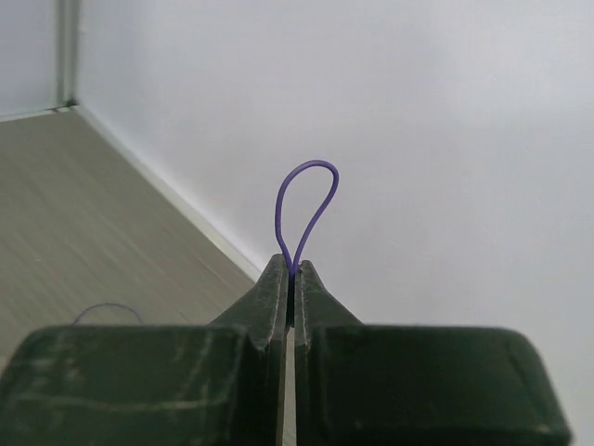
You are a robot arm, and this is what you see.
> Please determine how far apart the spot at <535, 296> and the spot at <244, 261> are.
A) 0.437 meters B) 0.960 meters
A
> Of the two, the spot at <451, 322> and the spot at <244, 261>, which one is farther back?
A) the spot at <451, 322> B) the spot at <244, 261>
B
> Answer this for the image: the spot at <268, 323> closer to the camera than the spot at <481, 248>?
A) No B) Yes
B
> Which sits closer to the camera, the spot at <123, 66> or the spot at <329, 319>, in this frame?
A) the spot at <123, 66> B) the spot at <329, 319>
B
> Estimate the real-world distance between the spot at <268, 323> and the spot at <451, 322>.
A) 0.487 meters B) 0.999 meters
A
